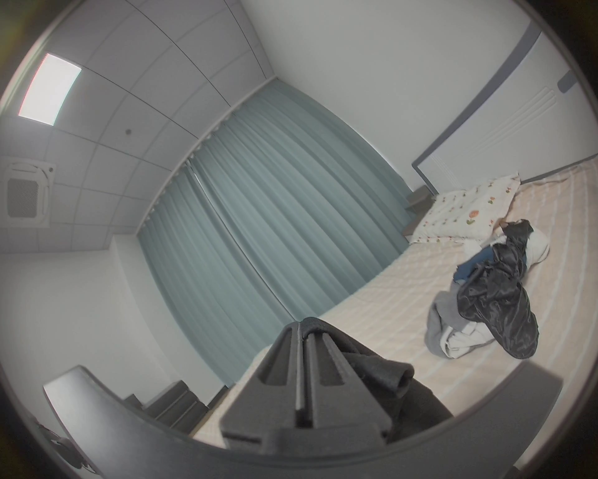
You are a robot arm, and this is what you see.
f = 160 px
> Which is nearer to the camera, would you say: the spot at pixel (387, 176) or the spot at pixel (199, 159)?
the spot at pixel (387, 176)
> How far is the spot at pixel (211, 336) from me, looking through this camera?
around 1.73 meters
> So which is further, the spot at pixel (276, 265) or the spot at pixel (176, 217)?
the spot at pixel (176, 217)
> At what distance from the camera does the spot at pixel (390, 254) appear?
around 1.38 meters
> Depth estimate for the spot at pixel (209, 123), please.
around 1.68 meters
